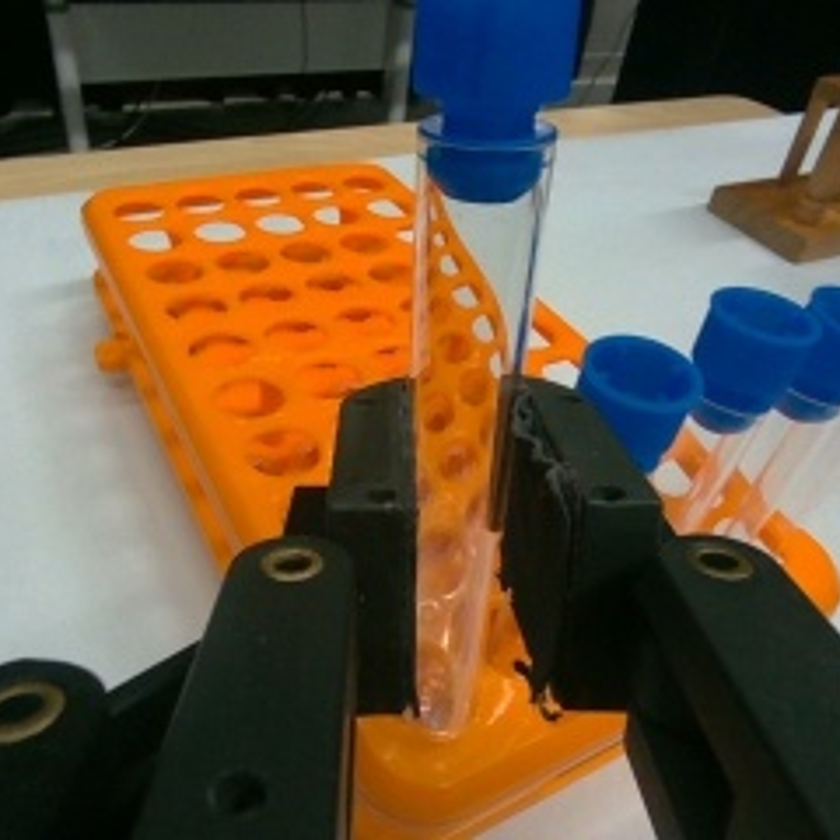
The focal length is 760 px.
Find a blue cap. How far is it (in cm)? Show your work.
Position in the image: (638, 383)
Endpoints: (594, 344), (678, 428)
Span in the image = √((678 − 594)² + (428 − 344)²) = 119 px
True span ≈ 1.4 cm
Distance = focal length × true span ÷ span in the image = 760 × 1.4 ÷ 119 = 8.9 cm
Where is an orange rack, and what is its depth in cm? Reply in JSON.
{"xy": [257, 264], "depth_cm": 25.7}
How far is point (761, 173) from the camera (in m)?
0.497
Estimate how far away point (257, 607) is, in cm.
6.6
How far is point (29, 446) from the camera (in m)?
0.244
